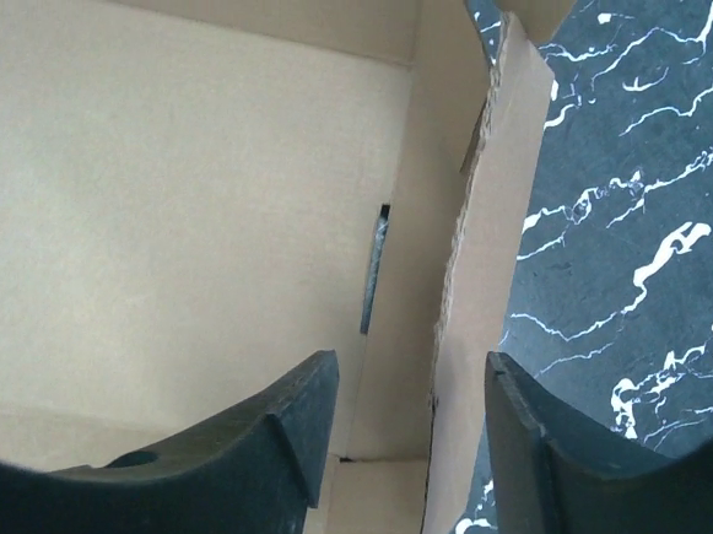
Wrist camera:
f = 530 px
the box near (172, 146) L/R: left
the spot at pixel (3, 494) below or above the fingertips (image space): below
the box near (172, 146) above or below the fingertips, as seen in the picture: above
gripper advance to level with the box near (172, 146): 13.1 centimeters
